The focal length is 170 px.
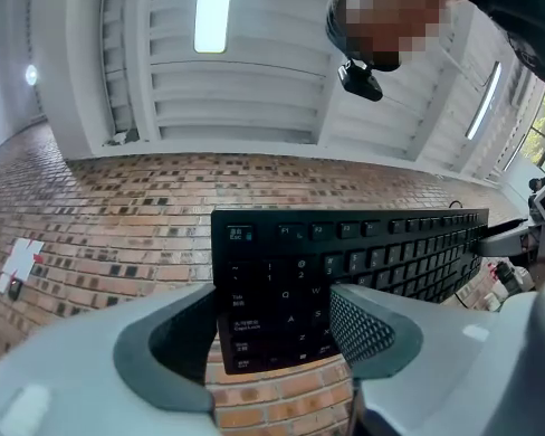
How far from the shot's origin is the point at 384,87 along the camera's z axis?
4.104 feet

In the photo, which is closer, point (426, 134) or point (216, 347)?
point (216, 347)

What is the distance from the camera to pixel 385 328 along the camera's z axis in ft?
0.170

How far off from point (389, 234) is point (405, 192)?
4.717 feet

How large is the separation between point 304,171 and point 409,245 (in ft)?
3.403

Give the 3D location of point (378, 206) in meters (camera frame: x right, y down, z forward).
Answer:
(0.649, -0.065, 0.936)

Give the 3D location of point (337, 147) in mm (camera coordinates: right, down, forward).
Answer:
(658, -710, 1543)

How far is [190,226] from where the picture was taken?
0.657 m

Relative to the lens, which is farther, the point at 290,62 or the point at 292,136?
the point at 292,136

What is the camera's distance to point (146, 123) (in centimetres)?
105.3

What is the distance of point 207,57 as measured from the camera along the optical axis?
3.042ft

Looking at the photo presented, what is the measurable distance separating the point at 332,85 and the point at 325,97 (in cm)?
13.3

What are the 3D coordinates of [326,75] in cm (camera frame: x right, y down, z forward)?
(47.3, -124.5, 115.1)

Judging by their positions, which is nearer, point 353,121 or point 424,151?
point 353,121

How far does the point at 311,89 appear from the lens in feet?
4.093

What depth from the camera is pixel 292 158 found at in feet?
3.918

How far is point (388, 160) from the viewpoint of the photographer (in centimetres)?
155.3

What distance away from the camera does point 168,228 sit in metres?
0.630

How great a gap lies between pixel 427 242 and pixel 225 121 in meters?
1.627

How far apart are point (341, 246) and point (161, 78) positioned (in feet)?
5.599

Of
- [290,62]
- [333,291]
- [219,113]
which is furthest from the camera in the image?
[219,113]

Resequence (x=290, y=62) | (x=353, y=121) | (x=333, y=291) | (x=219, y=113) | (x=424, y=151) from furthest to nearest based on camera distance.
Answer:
1. (x=424, y=151)
2. (x=353, y=121)
3. (x=219, y=113)
4. (x=290, y=62)
5. (x=333, y=291)

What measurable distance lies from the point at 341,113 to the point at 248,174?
1255 mm
